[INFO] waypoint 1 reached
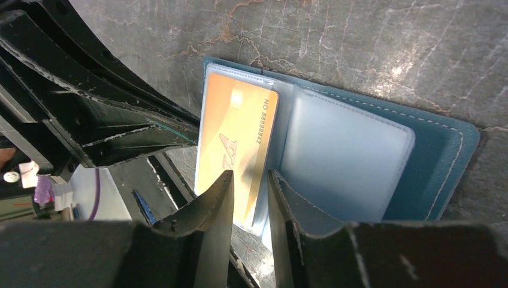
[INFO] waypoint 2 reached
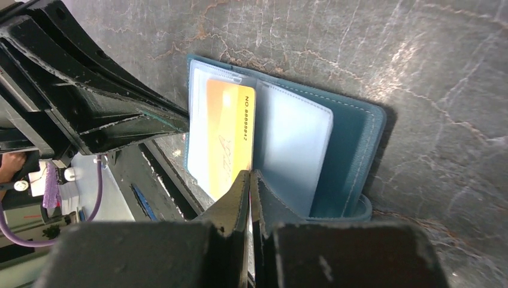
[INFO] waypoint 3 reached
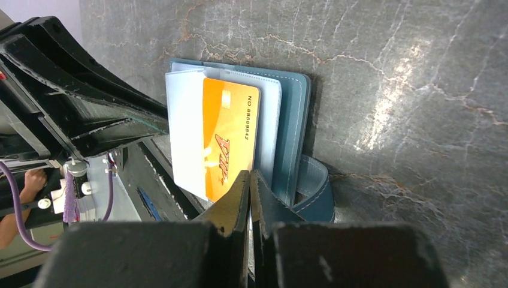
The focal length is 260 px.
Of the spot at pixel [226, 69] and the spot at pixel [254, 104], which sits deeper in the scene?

spot at pixel [226, 69]

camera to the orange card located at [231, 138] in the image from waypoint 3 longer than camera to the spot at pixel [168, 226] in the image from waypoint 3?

Yep.

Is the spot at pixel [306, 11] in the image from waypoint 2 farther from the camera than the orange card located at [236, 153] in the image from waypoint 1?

Nope.

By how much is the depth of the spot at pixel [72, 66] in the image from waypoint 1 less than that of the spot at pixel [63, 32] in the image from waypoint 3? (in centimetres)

6.2

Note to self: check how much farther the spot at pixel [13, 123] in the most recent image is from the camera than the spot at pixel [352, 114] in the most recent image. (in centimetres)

7.4

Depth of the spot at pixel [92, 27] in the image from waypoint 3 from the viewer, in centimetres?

47.2

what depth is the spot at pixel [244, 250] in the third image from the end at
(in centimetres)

18.8

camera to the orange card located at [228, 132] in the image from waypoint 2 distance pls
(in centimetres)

16.5

